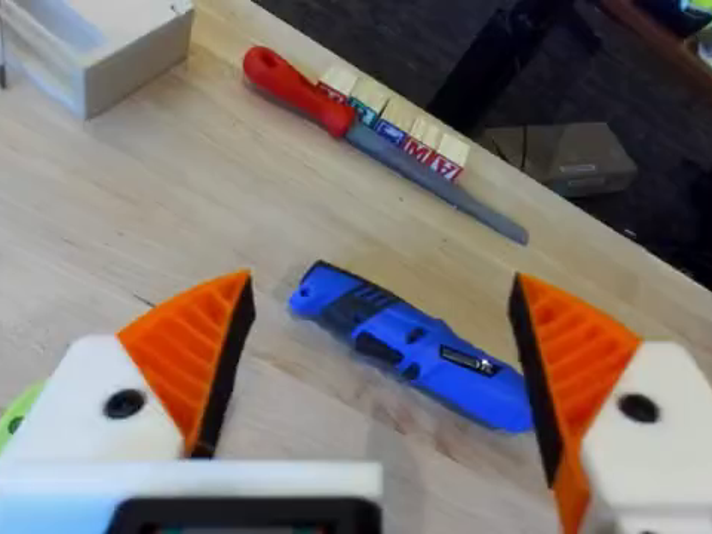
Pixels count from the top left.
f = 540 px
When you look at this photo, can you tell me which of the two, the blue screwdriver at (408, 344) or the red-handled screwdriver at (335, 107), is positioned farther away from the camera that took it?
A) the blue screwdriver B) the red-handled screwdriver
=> B)
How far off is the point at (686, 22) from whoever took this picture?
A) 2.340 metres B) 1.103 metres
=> B)
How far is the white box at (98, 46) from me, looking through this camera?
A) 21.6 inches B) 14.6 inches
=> B)
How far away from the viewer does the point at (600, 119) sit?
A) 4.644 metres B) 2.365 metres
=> B)
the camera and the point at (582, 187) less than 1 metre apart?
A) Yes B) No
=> B)
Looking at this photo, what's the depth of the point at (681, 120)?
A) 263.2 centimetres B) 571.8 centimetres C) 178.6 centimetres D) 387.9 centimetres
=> A)
